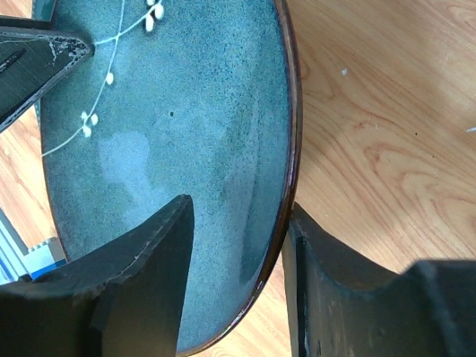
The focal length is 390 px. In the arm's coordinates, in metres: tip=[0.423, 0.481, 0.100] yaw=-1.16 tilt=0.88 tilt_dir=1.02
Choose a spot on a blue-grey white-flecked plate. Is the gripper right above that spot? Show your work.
Blue-grey white-flecked plate: at (174, 114)
Where the gripper would land: (241, 201)
Offset right in the picture: about -0.051 m
Offset up in the picture: about 0.030 m
Picture right, in the arm's axes = (cos(yaw), sin(yaw)) = (cos(-1.16), sin(-1.16)) = (0.399, -0.917)
Picture up, in the arm's axes = (-sin(yaw), cos(yaw)) = (0.917, 0.399)
Move = offset right * picture right + offset up * picture up = -0.051 * (0.399, -0.917) + 0.030 * (0.917, 0.399) = (0.007, 0.059) m
Goal = tip + move = (0.423, 0.481) + (0.007, 0.059) = (0.430, 0.540) m
Length of the move = sqrt(0.007^2 + 0.059^2) = 0.059 m
Lined up (within 0.02 m)? 0.059 >= 0.02, so no
